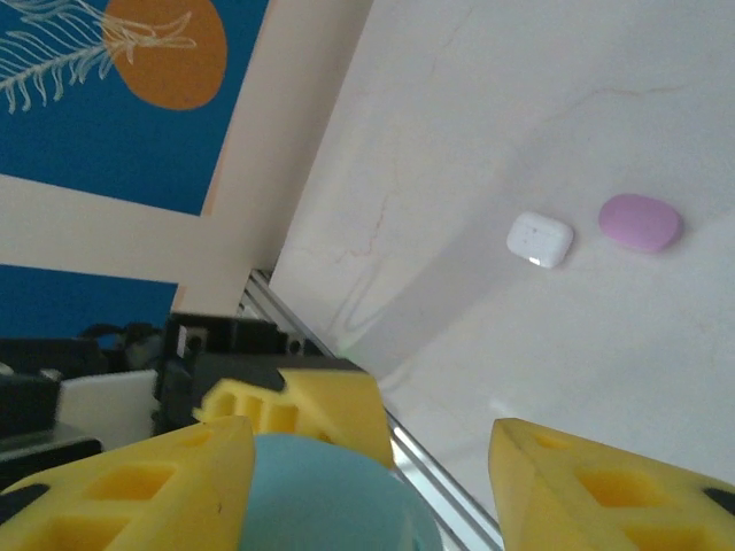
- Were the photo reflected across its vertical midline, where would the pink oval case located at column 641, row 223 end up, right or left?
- Left
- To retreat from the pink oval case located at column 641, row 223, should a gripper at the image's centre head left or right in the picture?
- Left
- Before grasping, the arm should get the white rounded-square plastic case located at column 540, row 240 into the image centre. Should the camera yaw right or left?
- Right
